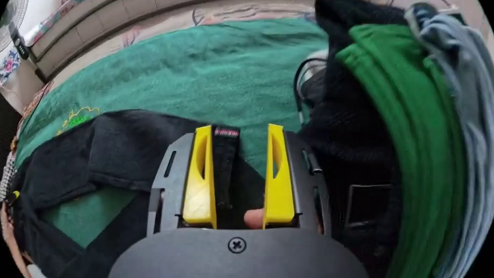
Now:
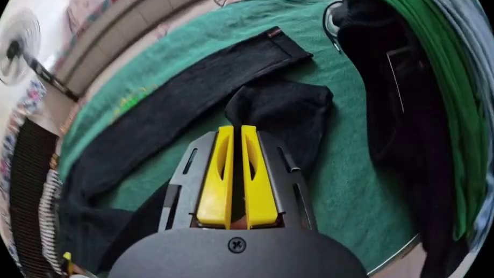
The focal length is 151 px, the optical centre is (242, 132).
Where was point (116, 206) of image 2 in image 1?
[58, 226]
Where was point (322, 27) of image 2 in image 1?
[293, 83]
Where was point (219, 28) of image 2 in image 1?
[178, 56]
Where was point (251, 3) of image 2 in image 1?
[224, 30]
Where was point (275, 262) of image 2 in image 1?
on the gripper
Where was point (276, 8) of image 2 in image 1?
[248, 44]
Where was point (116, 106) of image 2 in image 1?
[66, 117]
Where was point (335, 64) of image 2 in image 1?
hidden
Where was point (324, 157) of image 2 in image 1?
hidden
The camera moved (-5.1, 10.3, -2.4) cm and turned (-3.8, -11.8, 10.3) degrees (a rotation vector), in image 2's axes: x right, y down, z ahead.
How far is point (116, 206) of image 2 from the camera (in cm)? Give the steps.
Same point in image 1: (58, 226)
Lens distortion: too large to triangulate
Depth: about 23.6 cm
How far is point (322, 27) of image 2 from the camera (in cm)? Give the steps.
Same point in image 1: (293, 83)
Lens distortion: too large to triangulate
Depth: about 26.2 cm
